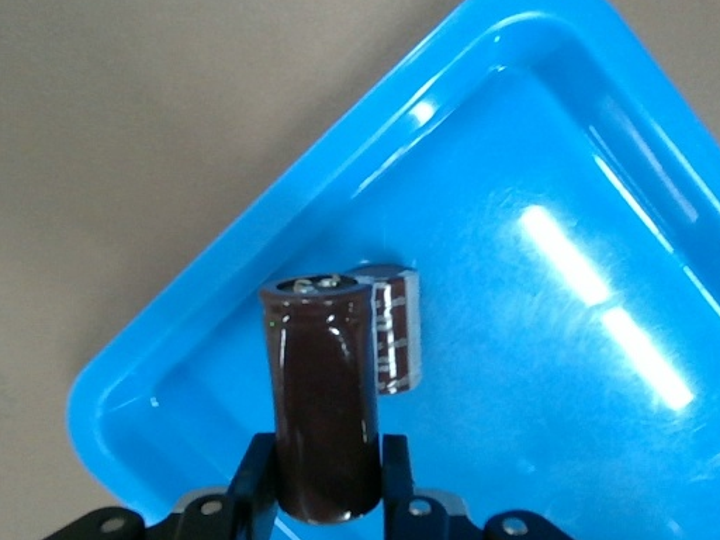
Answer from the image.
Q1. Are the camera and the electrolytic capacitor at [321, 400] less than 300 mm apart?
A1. yes

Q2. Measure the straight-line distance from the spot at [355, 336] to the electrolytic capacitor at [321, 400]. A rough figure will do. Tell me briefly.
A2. Just about 17 mm.

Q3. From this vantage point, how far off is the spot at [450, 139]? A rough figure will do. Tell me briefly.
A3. About 210 mm.

